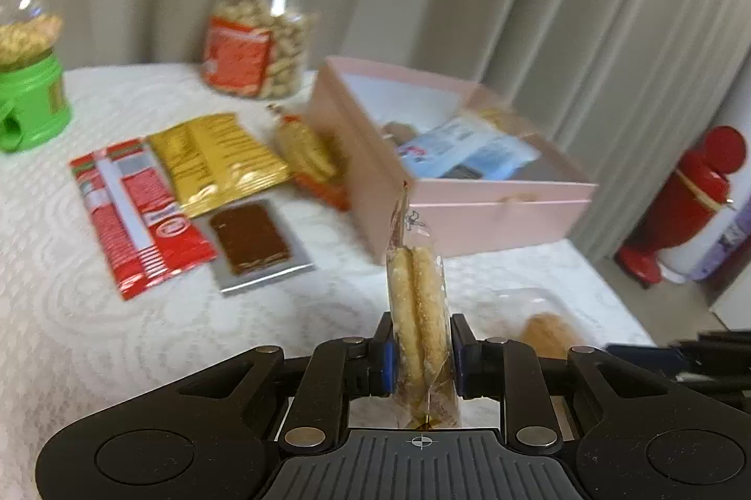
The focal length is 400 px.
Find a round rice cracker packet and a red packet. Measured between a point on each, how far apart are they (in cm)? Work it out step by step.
Round rice cracker packet: pixel (417, 301), depth ≈ 12.5 cm
Red packet: pixel (131, 207), depth ≈ 19.6 cm
Offset across the image ≈ 18.2 cm
Depth offset = 19.6 - 12.5 = 7.1 cm
Straight-line distance = √(offset across the image² + depth offset²) = √(18.2² + 7.1²) = 19.5 cm
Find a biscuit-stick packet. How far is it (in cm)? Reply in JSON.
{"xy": [309, 155], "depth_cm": 27.3}
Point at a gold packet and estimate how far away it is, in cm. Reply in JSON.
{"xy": [220, 160], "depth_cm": 24.6}
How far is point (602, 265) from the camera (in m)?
1.278
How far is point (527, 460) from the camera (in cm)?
5.4
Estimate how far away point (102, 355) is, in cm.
13.7
